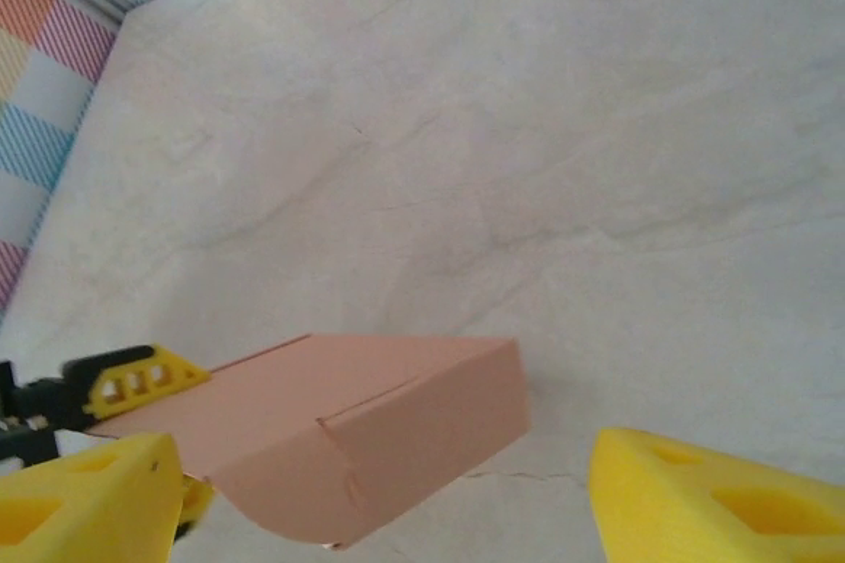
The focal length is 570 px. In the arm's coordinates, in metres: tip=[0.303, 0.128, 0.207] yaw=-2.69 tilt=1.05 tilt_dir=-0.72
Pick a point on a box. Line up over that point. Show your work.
Box: at (381, 425)
Where the gripper would land: (646, 503)
Offset right in the image ≈ -0.051 m
Offset up in the image ≈ 0.021 m
Image right, in the arm's axes = (cos(yaw), sin(yaw)) = (cos(-2.69), sin(-2.69)) = (-0.900, -0.436)
Image up, in the arm's axes = (-sin(yaw), cos(yaw)) = (0.436, -0.900)
Move = offset right × image right + offset up × image up = -0.051 × (-0.900, -0.436) + 0.021 × (0.436, -0.900) = (0.055, 0.003) m
New position = tip + move = (0.303, 0.128) + (0.055, 0.003) = (0.358, 0.131) m
Length of the move = √(0.055² + 0.003²) = 0.055 m
Lined up before moving (within 0.02 m)? 0.055 ≥ 0.02, so no
